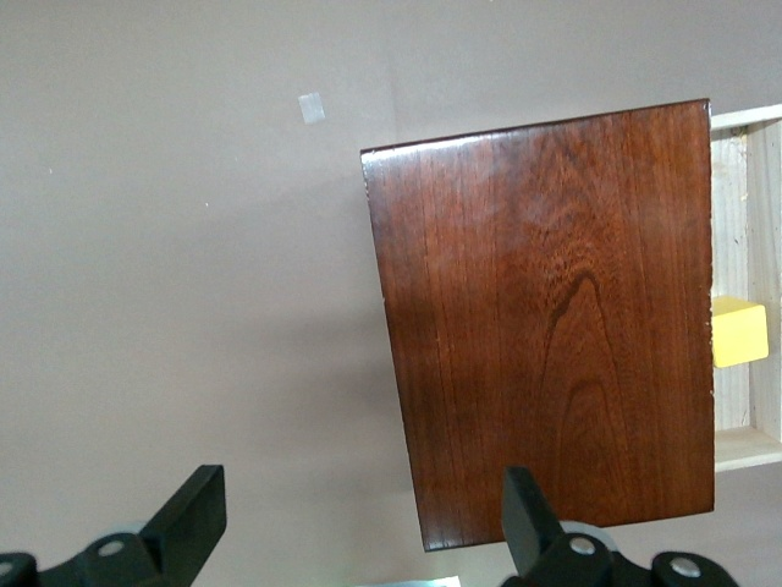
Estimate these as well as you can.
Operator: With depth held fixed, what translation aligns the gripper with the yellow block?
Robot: right 324 mm and up 8 mm
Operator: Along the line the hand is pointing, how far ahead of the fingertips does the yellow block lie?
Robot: 265 mm
